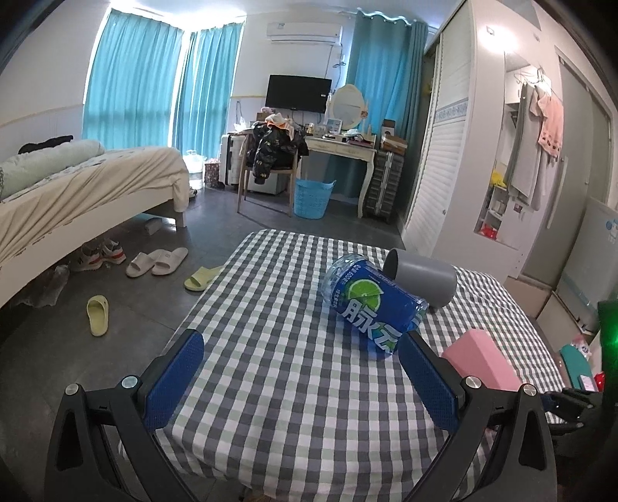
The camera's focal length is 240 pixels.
So which is further, pixel (320, 87) or pixel (355, 263)?
Options: pixel (320, 87) | pixel (355, 263)
pixel (320, 87)

Find the distance between pixel (255, 83) and the camera.
Options: 3.96 m | 2.28 m | 1.32 m
2.28 m

Of pixel (274, 263) and pixel (143, 110), which lies nearer to the camera?
Options: pixel (143, 110) | pixel (274, 263)
pixel (274, 263)

Checking: how far is pixel (266, 323) from my camera right now?
Options: 0.53 m | 0.12 m | 0.25 m | 0.06 m
0.25 m

Depth of pixel (332, 208) from the viewer?
Options: 3.94 m | 6.42 m | 2.41 m | 10.49 m
2.41 m

How distant is pixel (143, 110) from pixel (332, 208)?
Options: 19.62 m | 2.80 m | 10.25 m | 5.35 m
2.80 m

